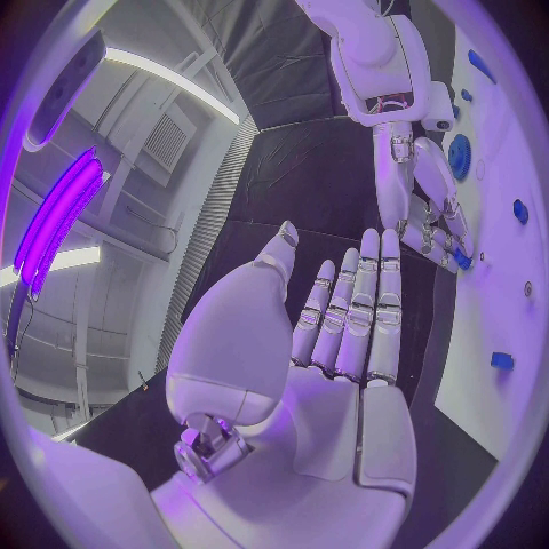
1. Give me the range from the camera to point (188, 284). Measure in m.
1.18 metres or so.
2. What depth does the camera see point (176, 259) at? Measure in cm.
It's 137 centimetres away.
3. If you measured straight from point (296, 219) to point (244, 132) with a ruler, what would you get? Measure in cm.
~133 centimetres
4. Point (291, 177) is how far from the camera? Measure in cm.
It's 93 centimetres away.
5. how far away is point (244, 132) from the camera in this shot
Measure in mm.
It's about 1466 millimetres away.
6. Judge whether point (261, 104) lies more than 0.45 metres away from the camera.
Yep.
